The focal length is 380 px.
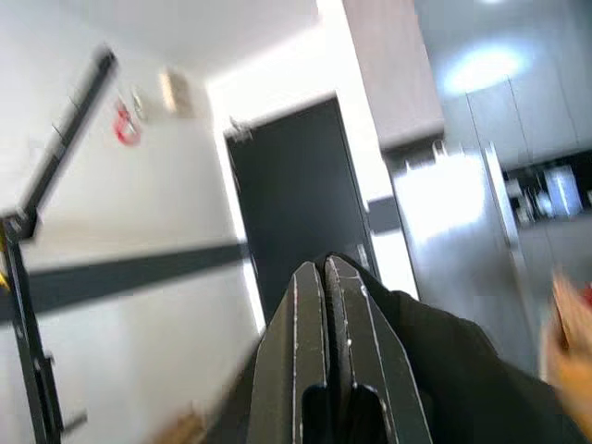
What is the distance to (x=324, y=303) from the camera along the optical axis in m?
0.082

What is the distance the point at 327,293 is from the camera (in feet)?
0.289

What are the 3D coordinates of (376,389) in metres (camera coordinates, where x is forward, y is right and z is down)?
(0.064, 0.013, 0.029)

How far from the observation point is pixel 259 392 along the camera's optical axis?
6.5 centimetres

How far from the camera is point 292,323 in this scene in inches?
2.99

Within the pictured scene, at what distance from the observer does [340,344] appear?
0.073 m

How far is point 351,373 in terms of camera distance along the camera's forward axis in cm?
6.6

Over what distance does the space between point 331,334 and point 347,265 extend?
2.5 centimetres

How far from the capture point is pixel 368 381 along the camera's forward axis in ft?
0.213

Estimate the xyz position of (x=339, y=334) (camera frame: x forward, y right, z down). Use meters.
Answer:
(0.075, 0.008, 0.023)

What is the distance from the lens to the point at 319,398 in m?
0.064

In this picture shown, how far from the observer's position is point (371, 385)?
6.4cm

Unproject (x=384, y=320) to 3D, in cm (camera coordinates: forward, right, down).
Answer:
(7.8, 1.8, 2.1)

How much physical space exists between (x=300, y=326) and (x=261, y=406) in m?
0.017
